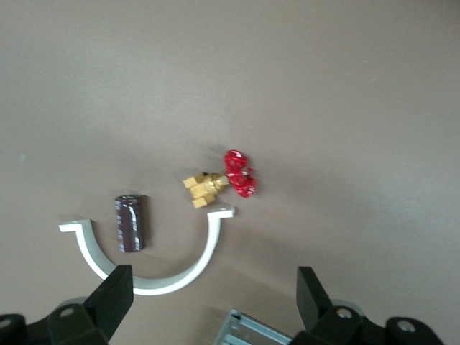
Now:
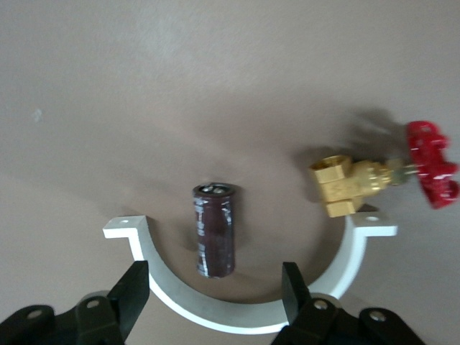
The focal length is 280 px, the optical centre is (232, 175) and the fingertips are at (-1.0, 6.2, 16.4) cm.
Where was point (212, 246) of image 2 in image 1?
[127, 231]
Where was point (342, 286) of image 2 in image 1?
[207, 253]
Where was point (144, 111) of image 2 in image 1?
[87, 152]
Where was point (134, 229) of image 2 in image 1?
[79, 225]
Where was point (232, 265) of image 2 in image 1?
[141, 244]
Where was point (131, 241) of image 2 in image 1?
[77, 233]
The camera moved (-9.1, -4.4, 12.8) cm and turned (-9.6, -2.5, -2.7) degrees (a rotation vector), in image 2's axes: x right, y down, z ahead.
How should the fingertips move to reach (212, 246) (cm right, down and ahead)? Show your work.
In image 1: (127, 231)
Lens distortion: small
Corrected for the turn = (127, 231) rotated by (9.6, 2.5, 2.7) degrees = (141, 178)
Disparity in x = 141 − 212 = -71 px
Pixels from centre = 141 − 232 = -91 px
Depth = (focal length × move right − pixels from centre × move ahead) / disparity = (280 × (-9.1) − (-91) × 12.8) / (-71) = (-2548 − (-1164.8)) / (-71) = -1383.2 / (-71) = 19.5 cm
Right of the camera = (x − centre x) × depth / focal length = (212 − 232) × 19.5 / 280 = -1.4 cm
Down from the camera = (y − centre y) × depth / focal length = (246 − 175) × 19.5 / 280 = 4.9 cm
Offset = (right, down, depth) − fingertips = (-1.4, 4.9, 19.5) − (-1.0, 6.2, 16.4) = (-0.4, -1.3, 3.1) cm
Would the fingertips close on that exact spot? no
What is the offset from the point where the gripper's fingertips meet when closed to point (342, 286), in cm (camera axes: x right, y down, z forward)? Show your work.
In image 1: (207, 253)
Lens distortion: small
Corrected for the turn = (207, 253) rotated by (9.6, 2.5, 2.7) degrees = (217, 203)
Disparity in x = 217 − 342 = -125 px
Pixels from centre = 217 − 232 = -15 px
Depth = (focal length × move right − pixels from centre × move ahead) / disparity = (280 × (-9.1) − (-15) × 12.8) / (-125) = (-2548 − (-192)) / (-125) = -2356 / (-125) = 18.8 cm
Right of the camera = (x − centre x) × depth / focal length = (342 − 232) × 18.8 / 280 = 7.4 cm
Down from the camera = (y − centre y) × depth / focal length = (286 − 175) × 18.8 / 280 = 7.5 cm
Offset = (right, down, depth) − fingertips = (7.4, 7.5, 18.8) − (-1.0, 6.2, 16.4) = (8.4, 1.3, 2.4) cm
Would the fingertips close on that exact spot? no
